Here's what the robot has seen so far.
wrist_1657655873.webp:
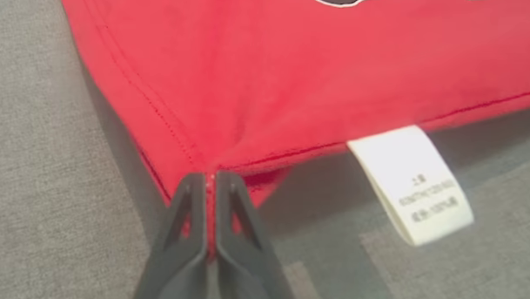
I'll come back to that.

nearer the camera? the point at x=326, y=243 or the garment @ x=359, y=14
The point at x=326, y=243 is closer to the camera.

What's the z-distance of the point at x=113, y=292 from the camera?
Roughly 0.149m.

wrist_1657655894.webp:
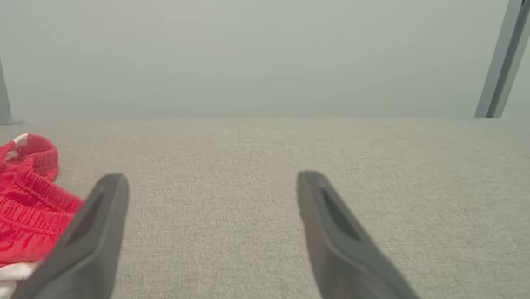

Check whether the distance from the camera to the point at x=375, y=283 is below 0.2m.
Yep.

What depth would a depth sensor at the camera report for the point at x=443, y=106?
0.921m.

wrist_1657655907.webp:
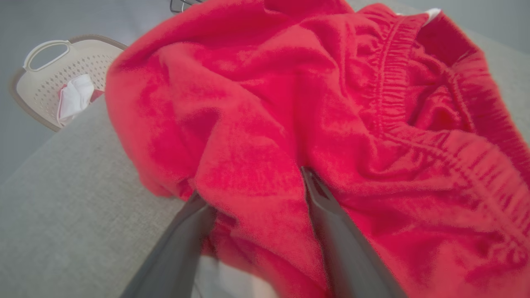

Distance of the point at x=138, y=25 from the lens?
About 0.952m from the camera.

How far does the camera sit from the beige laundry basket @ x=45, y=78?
0.459m or so.

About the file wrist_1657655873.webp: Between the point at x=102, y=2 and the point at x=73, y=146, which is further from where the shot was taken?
Farther: the point at x=102, y=2

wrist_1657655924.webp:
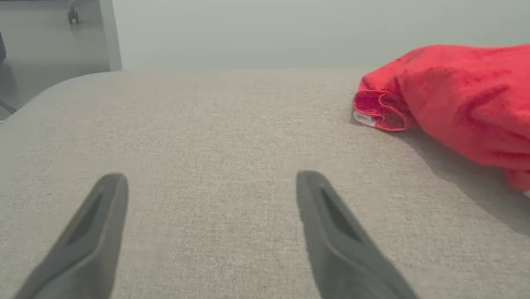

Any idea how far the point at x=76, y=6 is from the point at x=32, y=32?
Looks like 0.436m.

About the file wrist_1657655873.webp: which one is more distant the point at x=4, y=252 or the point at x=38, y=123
the point at x=38, y=123

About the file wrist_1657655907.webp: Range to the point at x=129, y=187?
It's about 0.108m away.

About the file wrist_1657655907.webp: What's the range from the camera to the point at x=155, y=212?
The point at x=155, y=212 sits about 0.101m away.

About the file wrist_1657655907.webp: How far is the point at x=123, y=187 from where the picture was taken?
The depth is 0.108m.

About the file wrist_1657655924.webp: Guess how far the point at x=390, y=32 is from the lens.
0.822m.

